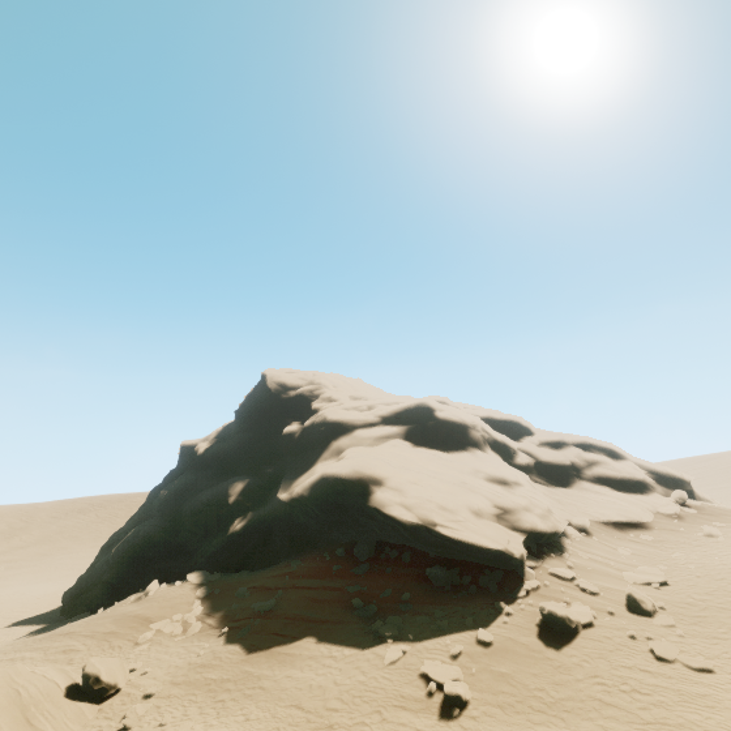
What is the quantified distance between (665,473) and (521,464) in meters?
13.3

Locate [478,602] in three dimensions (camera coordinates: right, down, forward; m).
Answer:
(4.93, 10.61, 18.29)

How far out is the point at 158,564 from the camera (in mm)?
32447

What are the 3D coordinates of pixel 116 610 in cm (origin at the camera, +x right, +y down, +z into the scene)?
(-1516, 1520, 2522)

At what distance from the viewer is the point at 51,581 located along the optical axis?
6420 centimetres

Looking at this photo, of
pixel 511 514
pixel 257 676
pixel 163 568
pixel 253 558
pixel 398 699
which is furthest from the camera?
pixel 163 568

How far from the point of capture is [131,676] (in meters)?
17.3

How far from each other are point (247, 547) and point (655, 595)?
24020 mm

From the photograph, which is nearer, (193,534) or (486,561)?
(486,561)

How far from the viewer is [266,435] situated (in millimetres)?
39953

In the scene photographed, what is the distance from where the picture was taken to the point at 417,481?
24450 millimetres

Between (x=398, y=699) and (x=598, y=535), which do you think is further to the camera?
(x=598, y=535)

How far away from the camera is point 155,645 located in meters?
20.5

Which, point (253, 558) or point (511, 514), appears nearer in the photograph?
point (511, 514)

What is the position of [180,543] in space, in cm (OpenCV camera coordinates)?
(-1486, 1471, 3334)

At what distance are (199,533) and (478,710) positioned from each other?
86.9 feet

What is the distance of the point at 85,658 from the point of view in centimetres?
2019

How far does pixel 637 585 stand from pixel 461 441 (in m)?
13.5

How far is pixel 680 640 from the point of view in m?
15.3

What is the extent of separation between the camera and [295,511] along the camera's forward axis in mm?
28375

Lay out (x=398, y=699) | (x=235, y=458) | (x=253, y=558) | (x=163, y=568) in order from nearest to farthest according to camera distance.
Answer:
(x=398, y=699)
(x=253, y=558)
(x=163, y=568)
(x=235, y=458)

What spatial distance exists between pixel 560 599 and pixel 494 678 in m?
5.85

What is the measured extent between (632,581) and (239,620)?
19.2 metres
